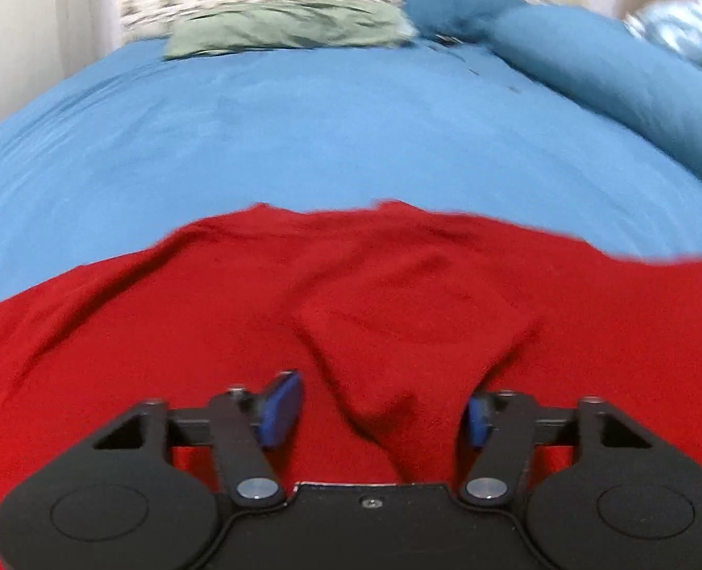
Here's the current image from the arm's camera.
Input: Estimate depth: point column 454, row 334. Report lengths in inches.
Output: 6.5
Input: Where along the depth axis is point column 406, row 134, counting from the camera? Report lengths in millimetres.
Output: 376
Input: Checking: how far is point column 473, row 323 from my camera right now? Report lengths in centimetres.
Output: 17.0
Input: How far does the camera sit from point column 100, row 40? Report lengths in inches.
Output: 43.6
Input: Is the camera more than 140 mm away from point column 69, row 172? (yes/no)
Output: Yes
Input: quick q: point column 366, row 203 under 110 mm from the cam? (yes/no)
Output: No
